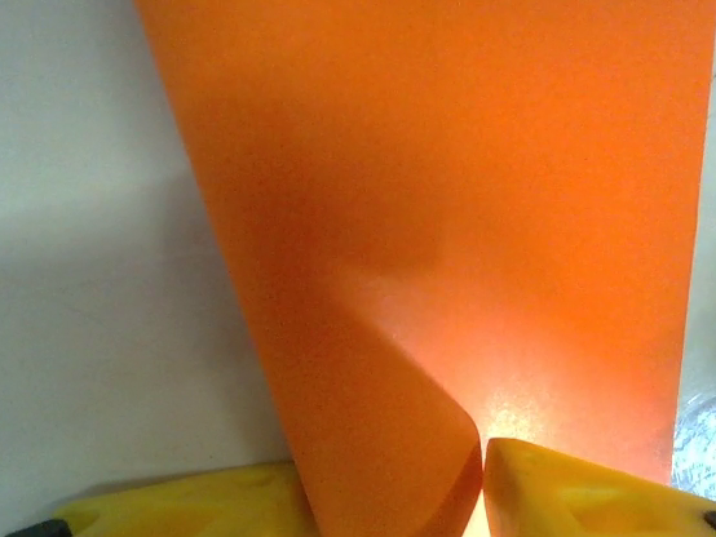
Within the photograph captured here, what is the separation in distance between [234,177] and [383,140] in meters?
0.02

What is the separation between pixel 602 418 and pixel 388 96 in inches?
3.33

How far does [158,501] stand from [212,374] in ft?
0.06

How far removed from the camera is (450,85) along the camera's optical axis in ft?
0.23

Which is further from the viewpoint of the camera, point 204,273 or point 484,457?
point 484,457

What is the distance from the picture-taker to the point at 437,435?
8.4cm

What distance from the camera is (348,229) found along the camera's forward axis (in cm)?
6.9

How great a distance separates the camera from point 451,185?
7.3cm

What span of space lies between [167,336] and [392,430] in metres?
0.04

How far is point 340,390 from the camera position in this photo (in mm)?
75

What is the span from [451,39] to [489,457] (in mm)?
67

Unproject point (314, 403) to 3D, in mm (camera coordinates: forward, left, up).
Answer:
(74, 6, -20)

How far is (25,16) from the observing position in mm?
54

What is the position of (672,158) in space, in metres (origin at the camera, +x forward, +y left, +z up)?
(0.092, -0.058, 0.020)

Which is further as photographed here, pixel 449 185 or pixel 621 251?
pixel 621 251

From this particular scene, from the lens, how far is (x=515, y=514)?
2.89 inches

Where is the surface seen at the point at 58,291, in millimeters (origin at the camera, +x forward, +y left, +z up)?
(64, 37, -3)

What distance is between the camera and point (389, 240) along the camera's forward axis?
0.07 meters

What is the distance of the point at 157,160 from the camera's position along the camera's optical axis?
0.06 metres

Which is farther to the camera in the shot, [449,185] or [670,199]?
[670,199]

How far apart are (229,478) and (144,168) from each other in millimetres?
47
